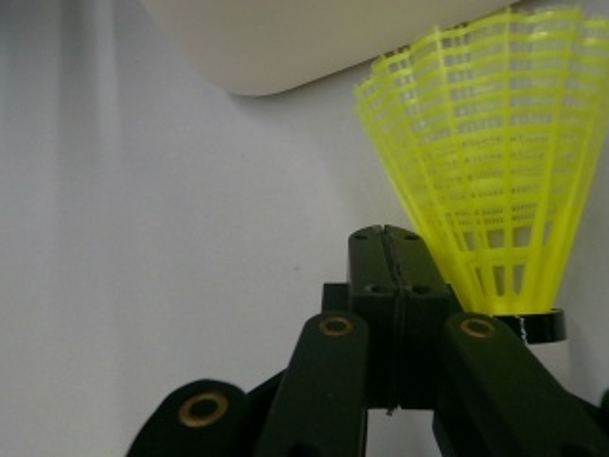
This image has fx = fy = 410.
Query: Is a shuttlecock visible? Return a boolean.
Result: True
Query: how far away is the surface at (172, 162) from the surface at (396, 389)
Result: 12.6 centimeters.
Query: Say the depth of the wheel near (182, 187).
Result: This image doesn't seem to have a wheel in it.
